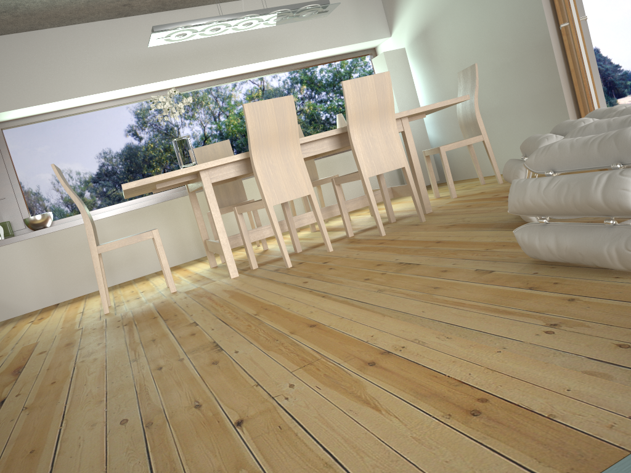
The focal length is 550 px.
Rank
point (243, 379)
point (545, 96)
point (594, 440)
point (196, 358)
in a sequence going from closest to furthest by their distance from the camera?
point (594, 440) → point (243, 379) → point (196, 358) → point (545, 96)

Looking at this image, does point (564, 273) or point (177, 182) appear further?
point (177, 182)

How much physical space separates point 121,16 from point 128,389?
4448mm

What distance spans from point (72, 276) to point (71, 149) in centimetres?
131

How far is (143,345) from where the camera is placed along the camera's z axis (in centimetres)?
236

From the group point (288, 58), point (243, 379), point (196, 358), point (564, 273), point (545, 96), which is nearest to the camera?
point (243, 379)

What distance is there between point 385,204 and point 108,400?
2.70 metres

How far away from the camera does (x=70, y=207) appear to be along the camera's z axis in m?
5.46

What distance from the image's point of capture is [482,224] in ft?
9.68

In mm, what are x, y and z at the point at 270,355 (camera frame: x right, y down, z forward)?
(-141, 427, 1718)

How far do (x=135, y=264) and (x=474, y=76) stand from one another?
3537 millimetres

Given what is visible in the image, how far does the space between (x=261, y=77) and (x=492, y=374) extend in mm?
5508

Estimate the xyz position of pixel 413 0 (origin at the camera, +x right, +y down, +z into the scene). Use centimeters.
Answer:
(104, -234, 580)

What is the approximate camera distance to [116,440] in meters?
1.38

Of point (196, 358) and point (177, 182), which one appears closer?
point (196, 358)

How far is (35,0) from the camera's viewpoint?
4388 mm

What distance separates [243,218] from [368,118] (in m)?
1.06

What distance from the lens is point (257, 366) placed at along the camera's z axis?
165cm

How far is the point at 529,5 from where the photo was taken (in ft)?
14.7

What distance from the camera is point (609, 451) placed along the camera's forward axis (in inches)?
32.0

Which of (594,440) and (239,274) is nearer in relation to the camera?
(594,440)

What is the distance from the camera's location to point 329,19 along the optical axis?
19.9 ft

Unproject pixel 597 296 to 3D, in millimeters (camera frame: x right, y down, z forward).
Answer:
(743, 202, 1440)
